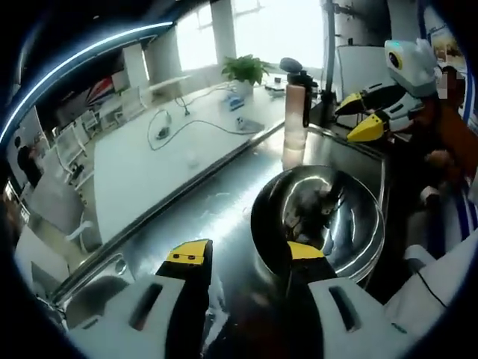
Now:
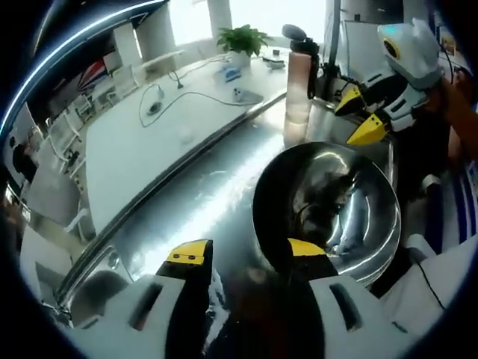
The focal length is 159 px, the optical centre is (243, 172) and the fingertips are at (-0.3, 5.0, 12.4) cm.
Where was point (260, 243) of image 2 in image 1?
[260, 253]
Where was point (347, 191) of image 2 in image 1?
[334, 207]
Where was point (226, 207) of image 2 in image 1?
[230, 225]
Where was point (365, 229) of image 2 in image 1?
[352, 237]
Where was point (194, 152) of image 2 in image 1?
[201, 175]
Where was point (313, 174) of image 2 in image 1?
[303, 192]
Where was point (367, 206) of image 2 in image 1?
[352, 216]
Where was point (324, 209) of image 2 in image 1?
[314, 223]
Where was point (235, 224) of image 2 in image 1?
[238, 240]
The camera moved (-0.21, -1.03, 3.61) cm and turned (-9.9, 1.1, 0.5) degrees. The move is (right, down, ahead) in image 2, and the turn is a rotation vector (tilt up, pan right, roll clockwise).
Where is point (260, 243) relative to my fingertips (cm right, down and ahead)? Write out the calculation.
Match in image 1: (260, 253)
Lens distortion: too large to triangulate
Depth ≈ 13.5 cm
Right of the camera ≈ 1.6 cm
Down from the camera ≈ 6.6 cm
Offset = (right, down, depth) − fingertips = (1.6, 6.6, 13.5) − (-0.3, 5.0, 12.4) = (1.9, 1.6, 1.1) cm
Between the fingers? maybe
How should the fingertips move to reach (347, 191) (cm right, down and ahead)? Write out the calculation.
Match in image 1: (334, 207)
Lens distortion: too large to triangulate
Depth ≈ 18.3 cm
Right of the camera ≈ 14.3 cm
Down from the camera ≈ 2.7 cm
Offset = (right, down, depth) − fingertips = (14.3, 2.7, 18.3) − (-0.3, 5.0, 12.4) = (14.6, -2.3, 5.9) cm
Between the fingers? no
